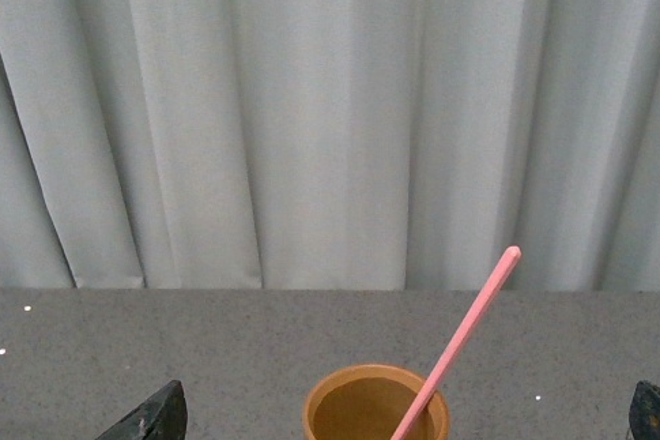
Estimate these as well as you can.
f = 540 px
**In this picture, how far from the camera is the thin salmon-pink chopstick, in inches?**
11 inches

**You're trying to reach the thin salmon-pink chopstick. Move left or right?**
right

